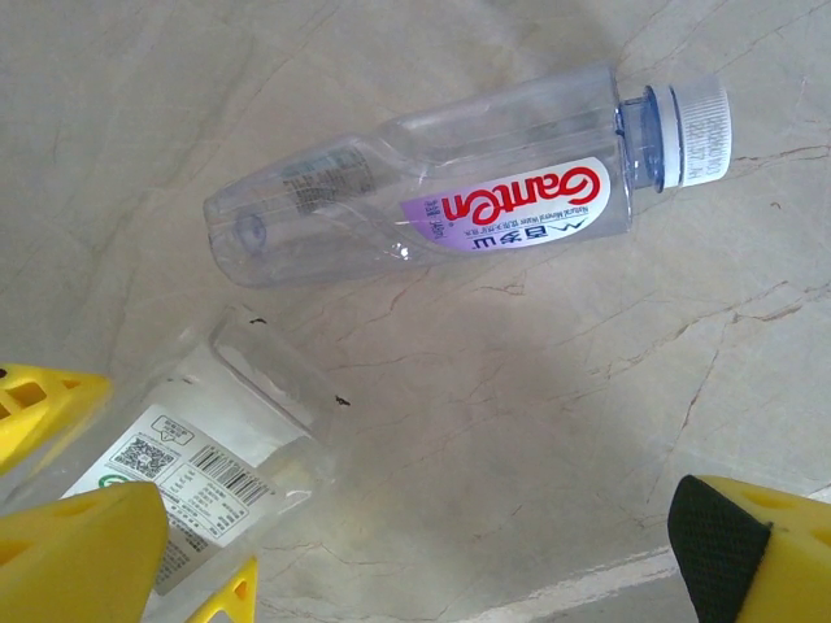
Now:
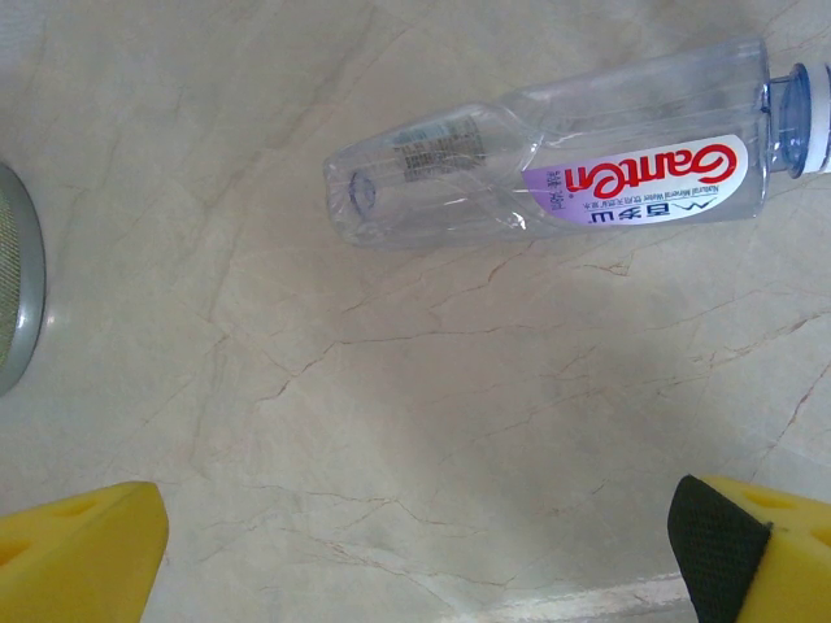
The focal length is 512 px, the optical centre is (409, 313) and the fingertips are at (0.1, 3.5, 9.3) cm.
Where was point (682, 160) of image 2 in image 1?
[550, 183]
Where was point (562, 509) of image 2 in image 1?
[484, 534]
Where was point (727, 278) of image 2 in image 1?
[614, 290]
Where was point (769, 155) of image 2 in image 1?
[629, 174]
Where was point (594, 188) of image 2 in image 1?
[471, 216]
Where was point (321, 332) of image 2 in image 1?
[228, 375]
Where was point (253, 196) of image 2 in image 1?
[144, 238]
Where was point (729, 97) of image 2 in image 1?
[589, 121]
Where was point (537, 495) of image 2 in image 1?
[458, 523]
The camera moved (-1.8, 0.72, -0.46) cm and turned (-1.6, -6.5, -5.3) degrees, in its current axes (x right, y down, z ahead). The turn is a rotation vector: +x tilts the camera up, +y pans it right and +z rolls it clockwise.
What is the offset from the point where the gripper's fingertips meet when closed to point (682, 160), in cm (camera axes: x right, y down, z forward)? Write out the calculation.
In image 1: (550, 183)
Lens distortion: small
With the camera's turn undone = (550, 183) rotated by (1.6, 6.5, 5.3) degrees = (629, 179)
Disparity in x = 629 - 682 = -53 px
Pixels from centre = 629 - 409 = 220 px
Depth = (focal length * move right - pixels from centre * move ahead) / disparity = (512 * (-1.8) - 220 * (-0.46)) / (-53) = (-921.6 - (-101.2)) / (-53) = -820.4 / (-53) = 15.5 cm
Right of the camera: about 8.4 cm
Down from the camera: about -4.7 cm
From the fingertips = (right, down, depth) - fingertips = (8.4, -4.7, 15.5) - (0.1, 3.5, 9.3) = (8.3, -8.2, 6.2) cm
Between the fingers? no
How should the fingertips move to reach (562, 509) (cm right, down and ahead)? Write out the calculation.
In image 1: (484, 534)
Lens distortion: small
With the camera's turn undone = (484, 534) rotated by (1.6, 6.5, 5.3) degrees = (523, 530)
Disparity in x = 523 - 562 = -39 px
Pixels from centre = 523 - 409 = 114 px
Depth = (focal length * move right - pixels from centre * move ahead) / disparity = (512 * (-1.8) - 114 * (-0.46)) / (-39) = (-921.6 - (-52.44)) / (-39) = -869.16 / (-39) = 22.3 cm
Right of the camera = (x - centre x) * depth / focal length = (562 - 409) * 22.3 / 512 = 6.7 cm
Down from the camera = (y - centre y) * depth / focal length = (509 - 313) * 22.3 / 512 = 8.5 cm
From the fingertips = (right, down, depth) - fingertips = (6.7, 8.5, 22.3) - (0.1, 3.5, 9.3) = (6.6, 5.0, 13.0) cm
Between the fingers? no
